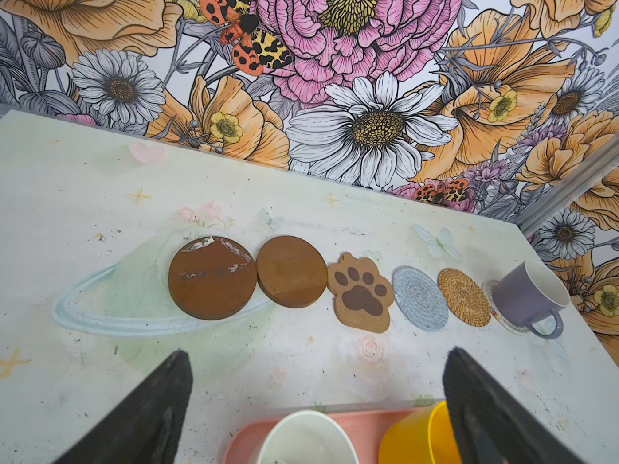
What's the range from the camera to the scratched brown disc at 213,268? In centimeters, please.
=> approximately 39.2 centimeters
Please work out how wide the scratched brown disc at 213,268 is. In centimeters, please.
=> approximately 10.6 centimeters
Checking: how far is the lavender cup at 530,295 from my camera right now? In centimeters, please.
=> approximately 51.0 centimeters
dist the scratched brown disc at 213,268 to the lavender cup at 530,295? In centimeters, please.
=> approximately 51.7 centimeters
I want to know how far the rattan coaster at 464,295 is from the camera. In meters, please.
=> approximately 0.555 meters
